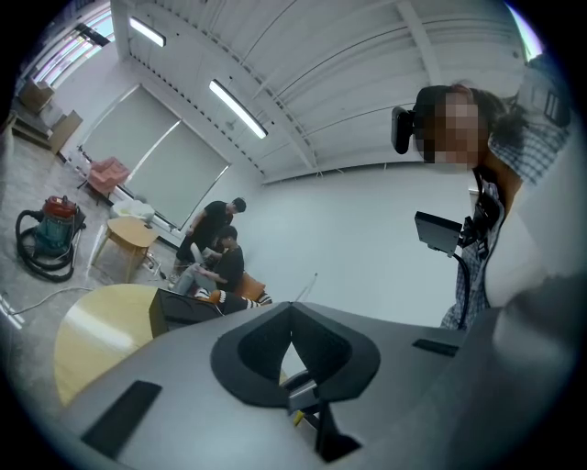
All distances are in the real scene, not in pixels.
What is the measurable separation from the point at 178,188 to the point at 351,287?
3766mm

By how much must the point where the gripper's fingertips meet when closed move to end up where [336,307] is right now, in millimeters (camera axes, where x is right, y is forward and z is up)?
(371, 979, -583)

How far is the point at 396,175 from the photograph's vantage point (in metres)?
1.37

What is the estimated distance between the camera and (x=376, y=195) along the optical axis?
1428 mm

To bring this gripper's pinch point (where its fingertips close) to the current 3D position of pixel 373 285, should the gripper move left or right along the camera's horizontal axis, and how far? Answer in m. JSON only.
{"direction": "right", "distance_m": 0.660}

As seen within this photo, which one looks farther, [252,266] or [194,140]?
[194,140]

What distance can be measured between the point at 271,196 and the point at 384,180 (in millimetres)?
2303

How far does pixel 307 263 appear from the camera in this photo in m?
1.53

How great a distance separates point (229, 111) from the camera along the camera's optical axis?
6.654ft

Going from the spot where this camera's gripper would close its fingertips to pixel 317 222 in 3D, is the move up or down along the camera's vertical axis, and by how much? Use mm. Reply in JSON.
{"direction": "up", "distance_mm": 210}

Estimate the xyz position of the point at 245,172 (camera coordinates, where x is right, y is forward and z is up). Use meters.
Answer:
(-1.247, 3.387, 1.662)

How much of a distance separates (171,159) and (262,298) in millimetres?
3504

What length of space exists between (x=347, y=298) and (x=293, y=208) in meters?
1.60

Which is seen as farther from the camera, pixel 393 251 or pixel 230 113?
pixel 230 113

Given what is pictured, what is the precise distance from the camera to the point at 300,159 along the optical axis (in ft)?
8.10

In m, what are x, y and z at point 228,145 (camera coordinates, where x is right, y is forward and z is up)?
(-1.595, 2.948, 2.243)

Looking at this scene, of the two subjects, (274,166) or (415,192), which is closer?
(415,192)

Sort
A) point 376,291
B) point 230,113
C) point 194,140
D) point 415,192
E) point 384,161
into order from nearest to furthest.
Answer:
point 376,291
point 415,192
point 384,161
point 230,113
point 194,140

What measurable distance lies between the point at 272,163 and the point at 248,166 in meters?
0.82

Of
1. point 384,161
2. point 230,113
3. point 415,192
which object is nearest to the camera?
point 415,192

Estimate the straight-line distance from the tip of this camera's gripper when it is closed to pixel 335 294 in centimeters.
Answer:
121.9

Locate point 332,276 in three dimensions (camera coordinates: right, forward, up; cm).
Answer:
(38.5, 127.2, -40.6)

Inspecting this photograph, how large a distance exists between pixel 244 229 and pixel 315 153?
2.12 meters

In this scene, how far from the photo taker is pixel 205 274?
4.199ft

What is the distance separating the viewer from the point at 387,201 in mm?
1301

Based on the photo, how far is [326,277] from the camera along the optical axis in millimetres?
1299

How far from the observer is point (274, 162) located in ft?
9.75
